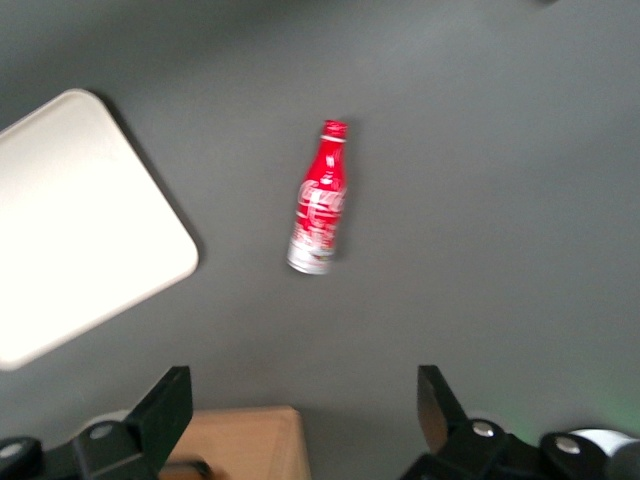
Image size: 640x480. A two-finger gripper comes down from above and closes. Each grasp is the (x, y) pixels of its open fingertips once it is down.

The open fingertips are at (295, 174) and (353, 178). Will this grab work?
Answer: Yes

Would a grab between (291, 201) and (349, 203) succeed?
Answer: Yes

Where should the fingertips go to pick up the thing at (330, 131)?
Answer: [[294, 191], [349, 202]]

